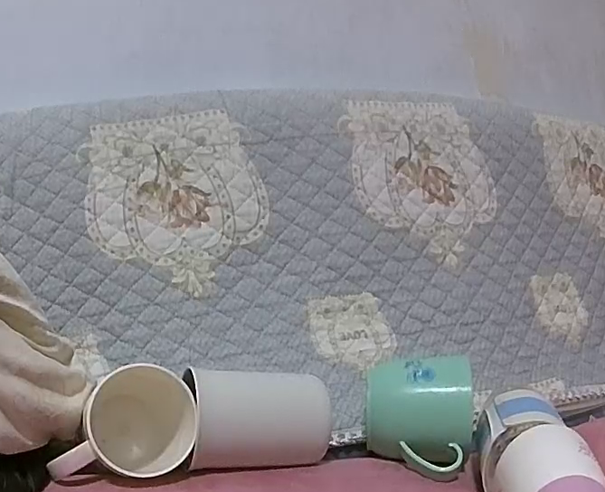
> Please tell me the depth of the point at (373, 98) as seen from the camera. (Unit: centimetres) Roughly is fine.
Around 66 centimetres.
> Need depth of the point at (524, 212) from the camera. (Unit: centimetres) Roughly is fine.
Its depth is about 68 centimetres.
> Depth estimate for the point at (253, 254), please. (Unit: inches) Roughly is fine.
Approximately 23 inches.
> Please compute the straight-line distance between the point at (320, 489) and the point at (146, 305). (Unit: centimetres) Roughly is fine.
It comes to 27 centimetres.
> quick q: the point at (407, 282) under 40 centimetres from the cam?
no
